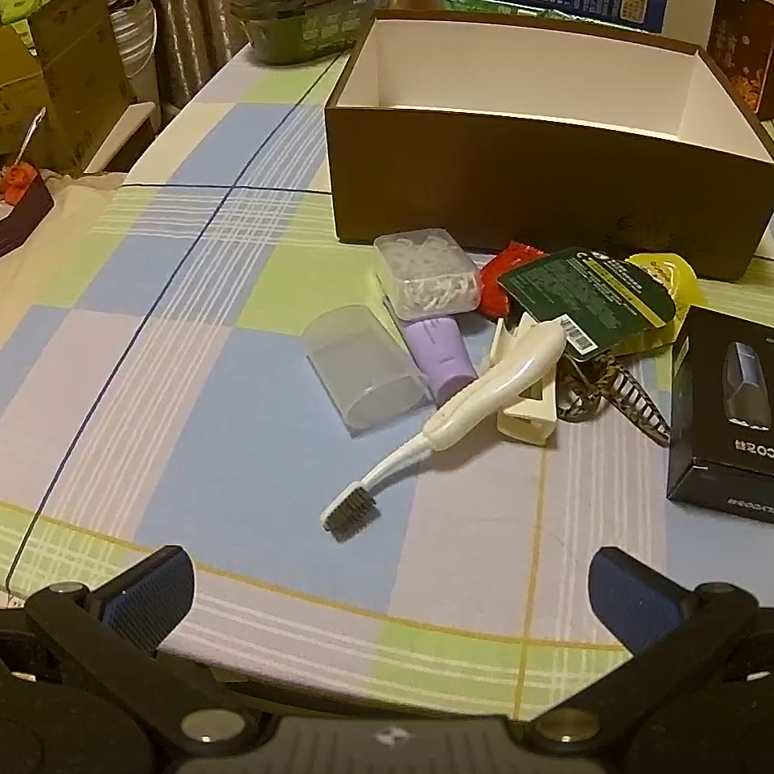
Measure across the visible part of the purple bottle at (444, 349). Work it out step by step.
Actual size: about 3.3 cm
Edge pixels: (415, 364), (464, 341)
Size in pixels = sqrt((464 - 415)^2 + (364 - 341)^2) = 54 px
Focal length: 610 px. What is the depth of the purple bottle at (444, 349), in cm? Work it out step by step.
Distance from the camera = focal length * actual size / size in pixels = 610 * 3.3 / 54 = 37.3 cm
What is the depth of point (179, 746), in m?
0.056
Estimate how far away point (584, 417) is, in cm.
36.9
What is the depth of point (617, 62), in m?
0.523
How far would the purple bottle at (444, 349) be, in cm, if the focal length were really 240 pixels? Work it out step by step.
Distance from the camera = focal length * actual size / size in pixels = 240 * 3.3 / 54 = 14.7 cm
